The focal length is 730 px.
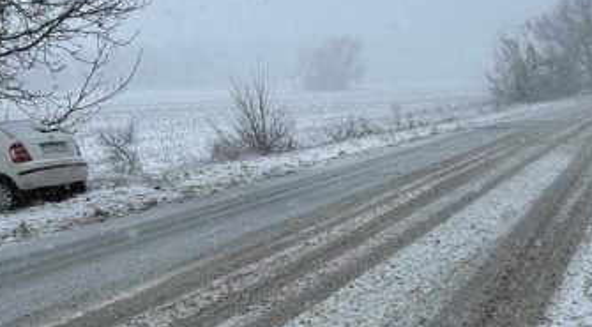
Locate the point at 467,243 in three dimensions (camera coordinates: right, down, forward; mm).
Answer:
(1777, 829, 7619)

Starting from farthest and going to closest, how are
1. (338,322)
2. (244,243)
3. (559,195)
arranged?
(559,195), (244,243), (338,322)

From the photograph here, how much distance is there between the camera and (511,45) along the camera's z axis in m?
65.5

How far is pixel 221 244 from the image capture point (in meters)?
7.86

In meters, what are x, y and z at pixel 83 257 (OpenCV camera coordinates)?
(-2.21, 0.98, 7.50)

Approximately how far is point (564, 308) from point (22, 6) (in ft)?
36.8

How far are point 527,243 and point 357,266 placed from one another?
2.02 meters

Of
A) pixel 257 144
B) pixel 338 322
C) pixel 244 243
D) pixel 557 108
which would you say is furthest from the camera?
pixel 557 108

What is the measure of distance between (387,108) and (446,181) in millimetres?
55584

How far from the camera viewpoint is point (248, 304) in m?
5.50

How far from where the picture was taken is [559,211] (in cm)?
934

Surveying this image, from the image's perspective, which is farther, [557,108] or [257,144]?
[557,108]

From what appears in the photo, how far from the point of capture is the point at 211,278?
6333 millimetres

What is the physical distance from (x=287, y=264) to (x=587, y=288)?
102 inches

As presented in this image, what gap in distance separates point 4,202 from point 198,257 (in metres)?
5.12

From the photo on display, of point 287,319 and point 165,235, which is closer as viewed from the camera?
point 287,319

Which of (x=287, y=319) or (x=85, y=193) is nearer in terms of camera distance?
(x=287, y=319)

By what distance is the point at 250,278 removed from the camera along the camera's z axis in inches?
248

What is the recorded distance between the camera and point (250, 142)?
21092 mm

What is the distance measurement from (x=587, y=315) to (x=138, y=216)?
677 centimetres

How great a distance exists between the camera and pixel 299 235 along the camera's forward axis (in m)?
8.16

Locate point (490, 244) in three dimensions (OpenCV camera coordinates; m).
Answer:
(1.99, 0.84, 7.53)

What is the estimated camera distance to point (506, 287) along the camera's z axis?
597cm
